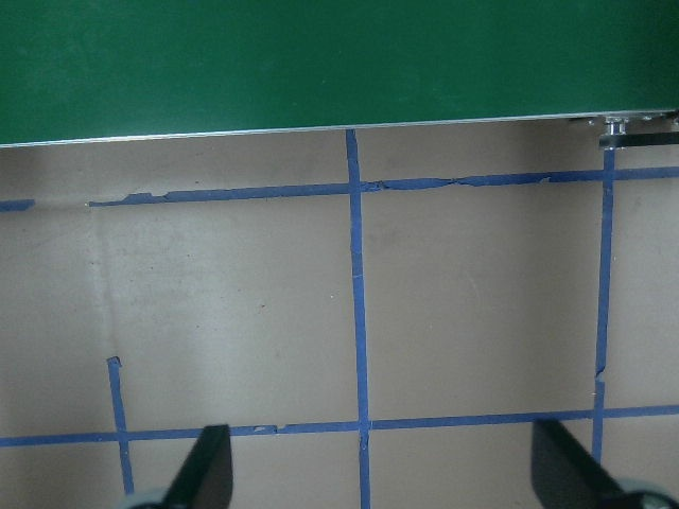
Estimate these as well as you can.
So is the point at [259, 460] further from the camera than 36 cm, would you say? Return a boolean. True
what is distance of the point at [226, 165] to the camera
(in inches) 18.1 in
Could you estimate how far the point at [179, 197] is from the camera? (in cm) 46.5 cm
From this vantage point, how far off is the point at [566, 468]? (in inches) 4.8 in
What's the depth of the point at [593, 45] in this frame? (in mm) 378 mm
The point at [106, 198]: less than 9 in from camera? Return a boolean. False
